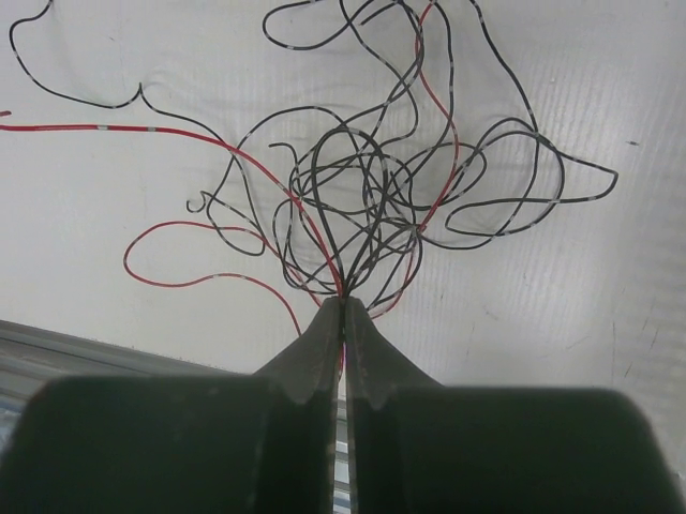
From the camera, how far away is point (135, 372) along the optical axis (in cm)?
34.9

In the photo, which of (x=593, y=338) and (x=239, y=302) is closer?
(x=593, y=338)

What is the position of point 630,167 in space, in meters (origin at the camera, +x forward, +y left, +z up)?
(0.205, -0.140, 0.043)

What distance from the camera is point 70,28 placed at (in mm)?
268

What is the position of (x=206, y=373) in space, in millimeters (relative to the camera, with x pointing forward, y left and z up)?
(330, 112, -95)

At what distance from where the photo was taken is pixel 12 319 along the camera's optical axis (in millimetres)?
371

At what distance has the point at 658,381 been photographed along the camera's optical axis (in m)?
0.233

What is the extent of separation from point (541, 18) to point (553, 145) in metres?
0.059

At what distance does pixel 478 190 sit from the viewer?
22.7 cm

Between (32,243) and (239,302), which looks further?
(32,243)

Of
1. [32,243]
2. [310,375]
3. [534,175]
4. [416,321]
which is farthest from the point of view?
[32,243]

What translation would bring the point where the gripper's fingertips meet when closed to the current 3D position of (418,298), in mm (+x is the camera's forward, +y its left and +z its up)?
(108, -46, -9)

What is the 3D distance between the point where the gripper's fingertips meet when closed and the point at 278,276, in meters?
0.142

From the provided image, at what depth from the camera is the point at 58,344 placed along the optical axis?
0.366 meters

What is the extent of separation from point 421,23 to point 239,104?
11.4 cm

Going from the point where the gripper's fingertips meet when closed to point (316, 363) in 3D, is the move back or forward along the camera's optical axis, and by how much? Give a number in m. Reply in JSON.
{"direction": "back", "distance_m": 0.063}

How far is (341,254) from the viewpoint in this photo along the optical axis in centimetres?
26.4

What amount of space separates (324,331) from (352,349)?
13 mm

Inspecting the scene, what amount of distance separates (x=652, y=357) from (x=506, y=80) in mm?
171

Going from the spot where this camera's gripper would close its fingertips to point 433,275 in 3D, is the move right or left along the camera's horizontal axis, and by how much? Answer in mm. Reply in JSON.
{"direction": "right", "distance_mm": 54}

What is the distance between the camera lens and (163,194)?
0.288 metres

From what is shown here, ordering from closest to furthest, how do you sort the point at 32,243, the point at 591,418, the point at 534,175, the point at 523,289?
the point at 591,418, the point at 534,175, the point at 523,289, the point at 32,243

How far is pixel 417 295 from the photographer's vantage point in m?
0.257

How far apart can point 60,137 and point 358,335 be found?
0.301m

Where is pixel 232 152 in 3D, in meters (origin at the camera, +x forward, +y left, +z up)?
(0.263, 0.072, 0.065)

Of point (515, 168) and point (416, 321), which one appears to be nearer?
point (515, 168)
